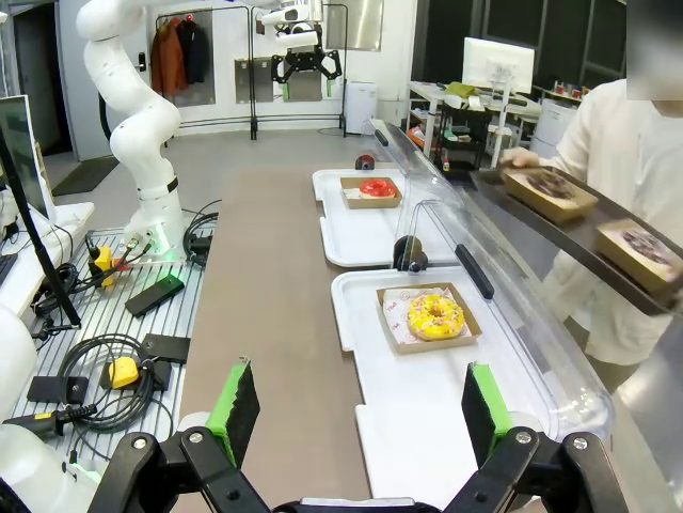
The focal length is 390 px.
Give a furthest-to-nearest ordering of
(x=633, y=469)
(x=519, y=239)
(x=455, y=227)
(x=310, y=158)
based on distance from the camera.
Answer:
(x=310, y=158) → (x=519, y=239) → (x=633, y=469) → (x=455, y=227)

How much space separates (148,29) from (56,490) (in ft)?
13.648

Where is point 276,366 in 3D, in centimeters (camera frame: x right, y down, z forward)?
(-9.9, 14.9, 56.0)

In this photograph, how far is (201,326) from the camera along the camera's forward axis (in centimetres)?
61.6

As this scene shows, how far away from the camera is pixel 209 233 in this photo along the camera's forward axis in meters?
1.074

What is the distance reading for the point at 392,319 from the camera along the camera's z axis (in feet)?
2.083

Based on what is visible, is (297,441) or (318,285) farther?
(318,285)

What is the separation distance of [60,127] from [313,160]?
3.380 meters

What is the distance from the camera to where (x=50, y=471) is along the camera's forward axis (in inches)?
12.36

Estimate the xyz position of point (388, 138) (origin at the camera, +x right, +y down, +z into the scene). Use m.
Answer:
(0.100, -0.277, 0.804)

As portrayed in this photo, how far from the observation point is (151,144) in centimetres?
81.3

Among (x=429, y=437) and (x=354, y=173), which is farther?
(x=354, y=173)

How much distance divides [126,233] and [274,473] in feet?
2.661

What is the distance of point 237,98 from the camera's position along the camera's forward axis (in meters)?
3.762

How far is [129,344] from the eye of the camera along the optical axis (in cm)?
71.3

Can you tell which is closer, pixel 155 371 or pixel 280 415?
pixel 280 415

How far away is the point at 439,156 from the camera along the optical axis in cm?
331.9

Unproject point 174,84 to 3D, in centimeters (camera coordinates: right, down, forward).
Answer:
(-172.9, -185.8, 341.1)

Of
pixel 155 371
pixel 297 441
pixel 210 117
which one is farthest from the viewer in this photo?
pixel 210 117

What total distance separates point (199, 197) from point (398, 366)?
2.568 metres

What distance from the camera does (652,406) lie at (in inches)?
54.39

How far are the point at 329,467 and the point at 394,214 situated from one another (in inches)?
24.94

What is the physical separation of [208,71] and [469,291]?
12.740 ft
